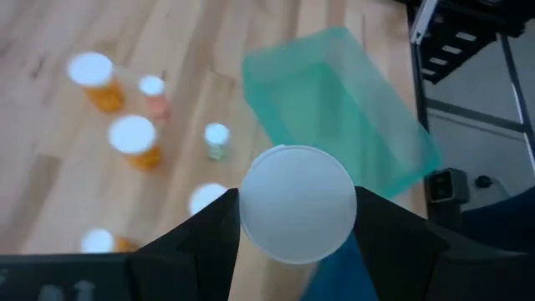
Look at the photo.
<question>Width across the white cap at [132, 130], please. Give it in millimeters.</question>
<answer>48 millimeters wide.</answer>
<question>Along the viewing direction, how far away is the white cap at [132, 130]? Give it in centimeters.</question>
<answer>It's 29.2 centimeters away.</answer>
